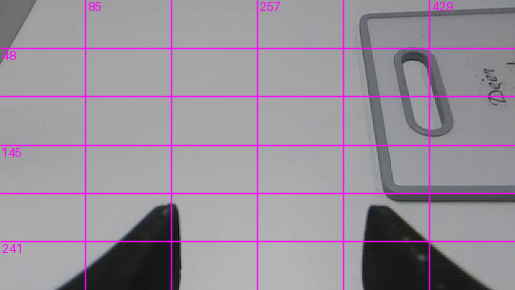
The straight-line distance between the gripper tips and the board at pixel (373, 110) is 32.4 cm.
